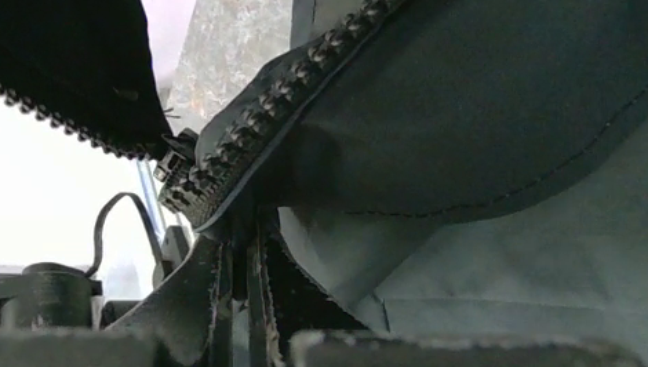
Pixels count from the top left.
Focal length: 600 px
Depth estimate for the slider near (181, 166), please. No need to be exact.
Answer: 124 millimetres
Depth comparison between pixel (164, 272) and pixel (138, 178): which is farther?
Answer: pixel (138, 178)
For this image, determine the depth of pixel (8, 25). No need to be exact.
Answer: 97 millimetres
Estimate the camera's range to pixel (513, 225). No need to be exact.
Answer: 206 millimetres
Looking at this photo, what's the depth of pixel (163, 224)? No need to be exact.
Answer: 556 millimetres
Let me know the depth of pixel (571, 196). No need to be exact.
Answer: 189 millimetres
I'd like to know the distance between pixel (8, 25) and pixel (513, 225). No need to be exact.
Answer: 165 millimetres
